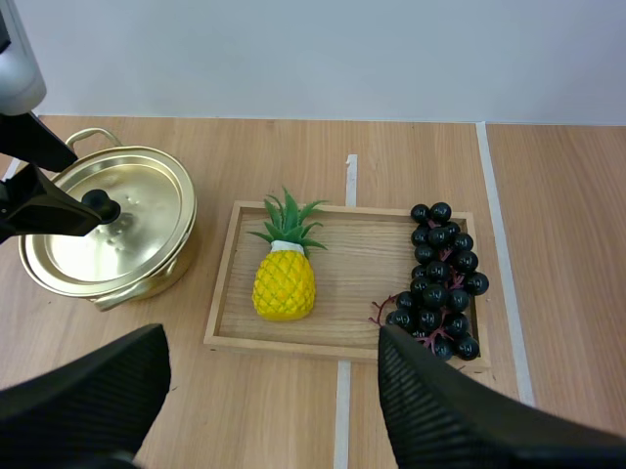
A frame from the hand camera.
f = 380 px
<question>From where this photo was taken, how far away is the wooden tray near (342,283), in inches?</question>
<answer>Roughly 15.4 inches from the viewpoint.</answer>
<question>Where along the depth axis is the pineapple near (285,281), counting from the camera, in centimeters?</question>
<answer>33.2 centimeters, roughly.</answer>
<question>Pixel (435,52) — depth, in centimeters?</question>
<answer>Close to 40.5 centimeters.</answer>
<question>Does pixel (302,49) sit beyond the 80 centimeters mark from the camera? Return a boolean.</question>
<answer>false</answer>
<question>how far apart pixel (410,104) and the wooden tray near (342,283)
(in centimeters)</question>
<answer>The distance is about 24.8 centimeters.</answer>
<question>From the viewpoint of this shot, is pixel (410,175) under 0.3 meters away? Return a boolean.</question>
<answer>false</answer>
